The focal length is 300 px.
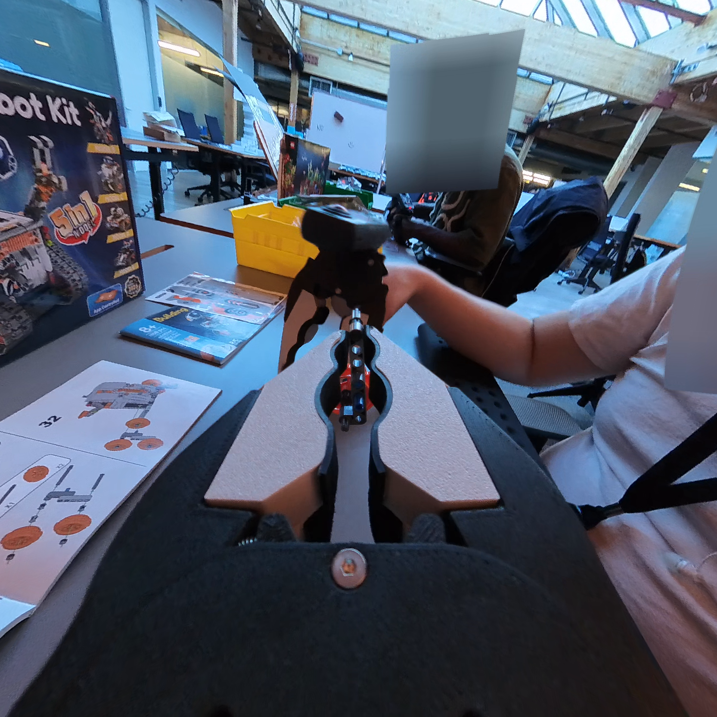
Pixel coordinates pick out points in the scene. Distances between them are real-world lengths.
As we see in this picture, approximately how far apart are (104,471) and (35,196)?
25.1 centimetres

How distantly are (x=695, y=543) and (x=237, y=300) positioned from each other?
0.562m

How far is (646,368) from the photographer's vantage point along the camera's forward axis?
12.03 inches

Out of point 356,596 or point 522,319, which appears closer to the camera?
point 356,596

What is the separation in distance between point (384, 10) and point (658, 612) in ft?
23.045

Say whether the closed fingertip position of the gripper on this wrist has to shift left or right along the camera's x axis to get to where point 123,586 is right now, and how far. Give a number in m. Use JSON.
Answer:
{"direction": "left", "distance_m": 0.040}

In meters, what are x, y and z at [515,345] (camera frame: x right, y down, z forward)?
(0.219, -0.018, 0.420)

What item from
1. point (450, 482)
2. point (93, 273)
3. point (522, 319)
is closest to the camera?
point (450, 482)

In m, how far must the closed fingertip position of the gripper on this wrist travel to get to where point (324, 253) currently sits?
0.177

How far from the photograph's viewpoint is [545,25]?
4.411 metres

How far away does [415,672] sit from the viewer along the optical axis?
0.131ft

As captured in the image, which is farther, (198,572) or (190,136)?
(190,136)

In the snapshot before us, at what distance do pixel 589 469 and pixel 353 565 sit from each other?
1.205 feet

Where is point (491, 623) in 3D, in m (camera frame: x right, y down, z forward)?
(0.019, 0.039, 0.044)

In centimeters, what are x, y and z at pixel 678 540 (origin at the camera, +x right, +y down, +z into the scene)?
(24.9, 14.1, 23.4)

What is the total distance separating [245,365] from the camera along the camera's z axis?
35.1cm

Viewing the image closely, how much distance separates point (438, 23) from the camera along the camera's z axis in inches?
180.09

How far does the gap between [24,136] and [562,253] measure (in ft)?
4.380

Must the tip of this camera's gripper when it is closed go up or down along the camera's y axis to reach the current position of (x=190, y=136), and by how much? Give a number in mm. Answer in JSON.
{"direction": "up", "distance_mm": 2964}

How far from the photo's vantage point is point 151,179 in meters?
2.716

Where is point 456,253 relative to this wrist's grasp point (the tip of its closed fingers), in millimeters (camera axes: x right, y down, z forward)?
(347, -356, 911)

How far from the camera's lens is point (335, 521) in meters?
0.222

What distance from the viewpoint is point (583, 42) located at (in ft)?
14.470

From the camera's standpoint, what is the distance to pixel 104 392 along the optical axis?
0.897ft

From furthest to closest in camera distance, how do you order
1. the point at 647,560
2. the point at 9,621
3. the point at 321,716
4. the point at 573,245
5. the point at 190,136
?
the point at 190,136 > the point at 573,245 > the point at 647,560 > the point at 9,621 > the point at 321,716

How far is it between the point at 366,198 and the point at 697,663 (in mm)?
1818

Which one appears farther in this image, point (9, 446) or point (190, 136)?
point (190, 136)
